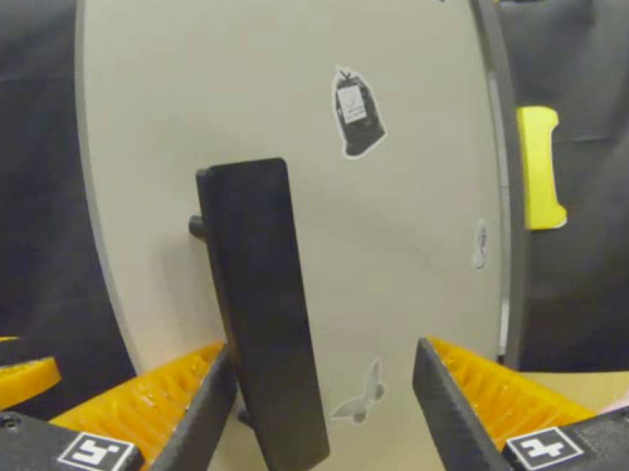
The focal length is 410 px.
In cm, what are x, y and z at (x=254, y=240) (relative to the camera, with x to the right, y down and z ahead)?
(-1.9, 0.2, 12.7)

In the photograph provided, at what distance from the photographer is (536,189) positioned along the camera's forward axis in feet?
2.183

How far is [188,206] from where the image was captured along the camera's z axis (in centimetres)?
13.8

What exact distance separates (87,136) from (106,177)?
1.6 centimetres

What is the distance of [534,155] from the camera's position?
65.9 centimetres

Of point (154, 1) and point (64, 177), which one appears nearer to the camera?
point (154, 1)

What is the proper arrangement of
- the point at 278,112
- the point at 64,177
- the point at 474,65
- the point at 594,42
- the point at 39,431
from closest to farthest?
the point at 39,431 → the point at 278,112 → the point at 474,65 → the point at 594,42 → the point at 64,177

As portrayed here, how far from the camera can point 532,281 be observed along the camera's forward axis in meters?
0.690

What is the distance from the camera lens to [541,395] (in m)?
0.100

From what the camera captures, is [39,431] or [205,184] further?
[205,184]

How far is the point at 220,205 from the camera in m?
0.115

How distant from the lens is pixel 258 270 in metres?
0.129

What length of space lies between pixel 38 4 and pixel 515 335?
4.919 ft

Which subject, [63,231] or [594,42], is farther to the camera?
[63,231]

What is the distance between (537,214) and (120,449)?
75.9 cm

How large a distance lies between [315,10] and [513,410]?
0.207m

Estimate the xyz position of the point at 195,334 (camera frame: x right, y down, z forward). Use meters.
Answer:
(-0.045, 0.044, 0.144)

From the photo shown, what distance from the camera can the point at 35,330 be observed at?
926 mm

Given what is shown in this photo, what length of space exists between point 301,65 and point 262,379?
0.151m

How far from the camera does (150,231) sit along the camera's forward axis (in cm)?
12.8

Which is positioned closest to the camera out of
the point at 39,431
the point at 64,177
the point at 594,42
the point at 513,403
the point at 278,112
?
the point at 39,431

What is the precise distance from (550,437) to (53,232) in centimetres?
112.4

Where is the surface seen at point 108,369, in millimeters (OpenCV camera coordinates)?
(-551, 431, 936)
